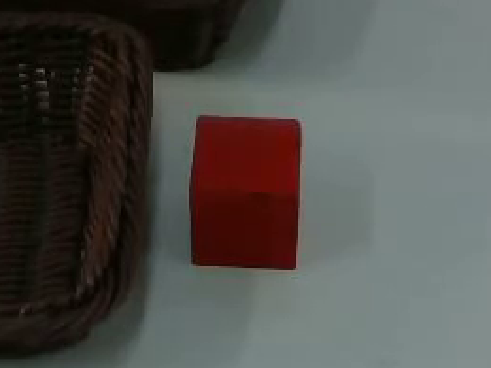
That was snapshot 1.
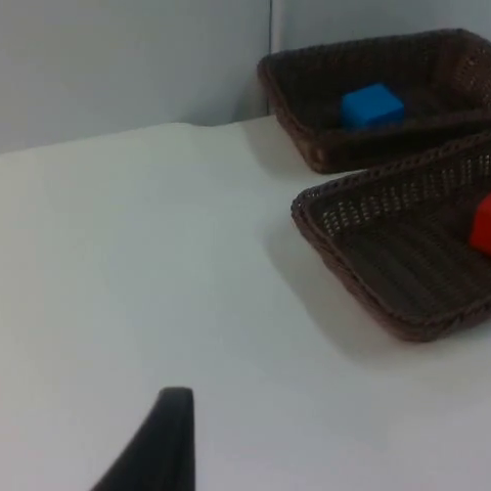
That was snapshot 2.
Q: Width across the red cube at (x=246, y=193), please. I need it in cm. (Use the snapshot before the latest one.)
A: 4.7 cm
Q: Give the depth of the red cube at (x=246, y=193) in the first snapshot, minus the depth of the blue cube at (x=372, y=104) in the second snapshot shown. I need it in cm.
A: -20.1 cm
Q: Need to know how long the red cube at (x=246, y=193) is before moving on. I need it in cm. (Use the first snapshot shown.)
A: 6.6 cm
